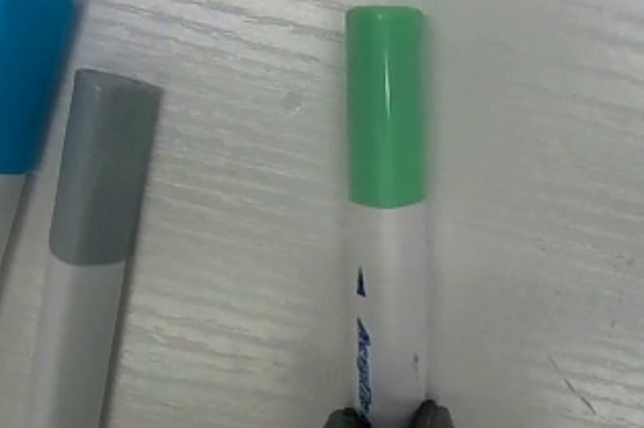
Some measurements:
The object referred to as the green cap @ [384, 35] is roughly thirty millimetres long.
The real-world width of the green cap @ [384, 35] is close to twelve millimetres.
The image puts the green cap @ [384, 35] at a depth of one hundred twenty millimetres.
